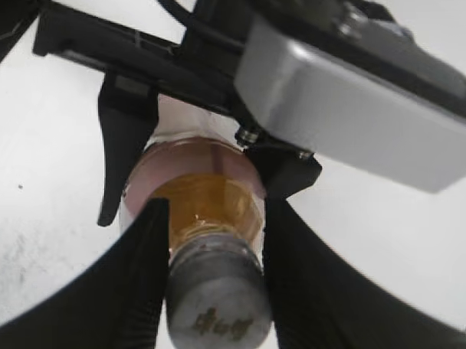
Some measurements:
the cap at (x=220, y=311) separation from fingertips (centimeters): 3
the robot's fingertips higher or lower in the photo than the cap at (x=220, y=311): higher
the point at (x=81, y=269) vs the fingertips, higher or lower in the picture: lower
